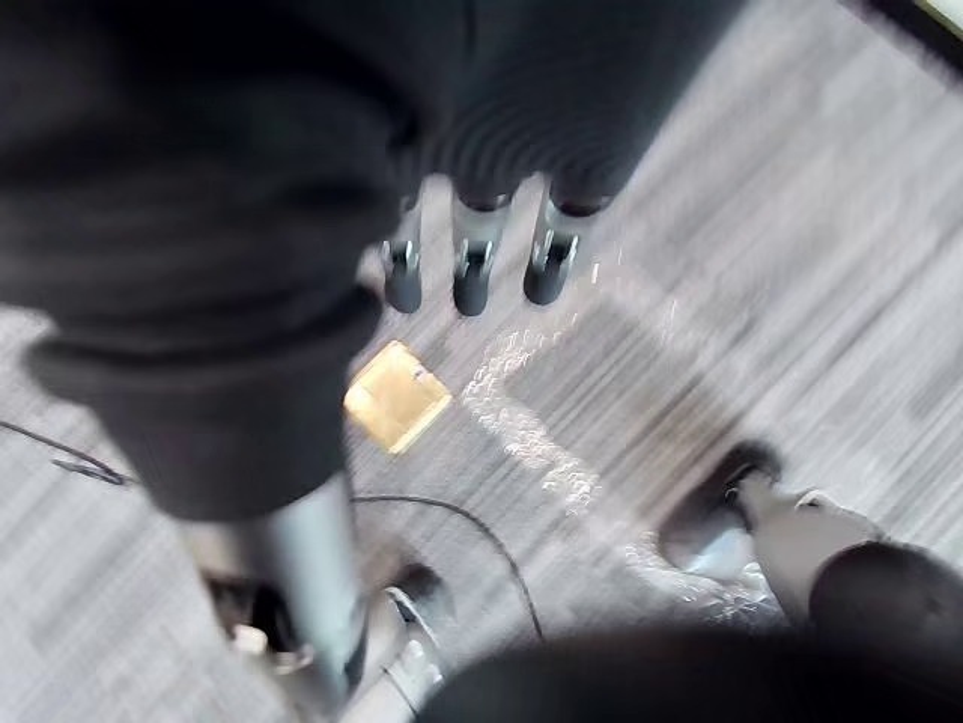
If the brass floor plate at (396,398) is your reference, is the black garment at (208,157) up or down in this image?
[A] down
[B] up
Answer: [B] up
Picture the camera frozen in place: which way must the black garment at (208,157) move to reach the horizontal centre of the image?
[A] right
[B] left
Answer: [A] right
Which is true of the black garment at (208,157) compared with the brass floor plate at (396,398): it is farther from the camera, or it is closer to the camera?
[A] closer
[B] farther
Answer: [A] closer
